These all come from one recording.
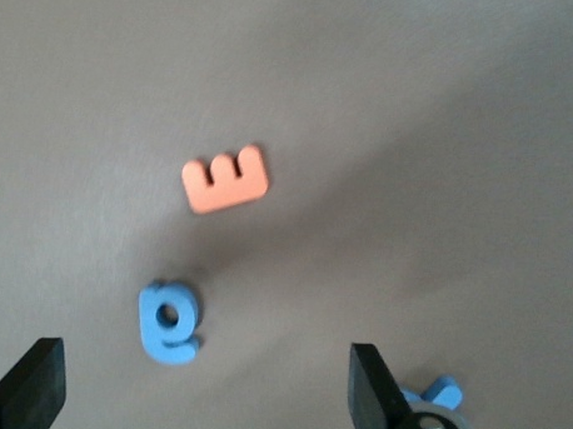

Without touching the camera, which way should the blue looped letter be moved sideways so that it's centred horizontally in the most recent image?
Right
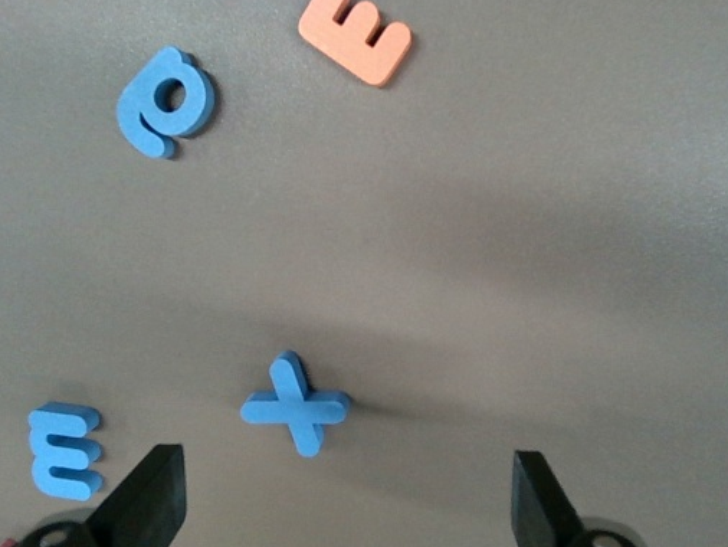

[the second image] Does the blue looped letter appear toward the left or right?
Left
